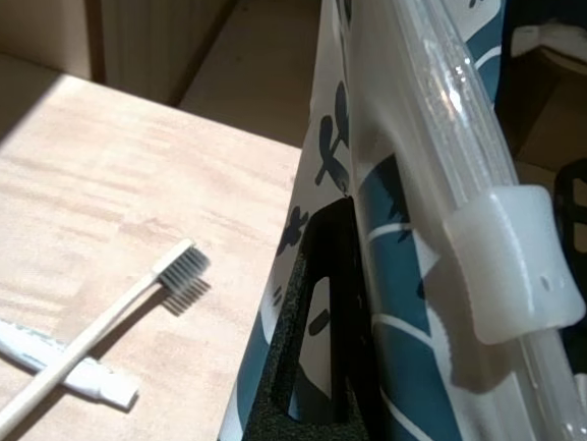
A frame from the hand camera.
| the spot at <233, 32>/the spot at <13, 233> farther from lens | spot at <233, 32> |
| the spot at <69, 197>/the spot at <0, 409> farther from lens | spot at <69, 197> |
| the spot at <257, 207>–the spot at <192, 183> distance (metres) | 0.04 |
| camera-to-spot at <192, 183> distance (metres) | 0.34 |
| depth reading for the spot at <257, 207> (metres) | 0.34 |
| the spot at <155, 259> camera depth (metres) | 0.31 |
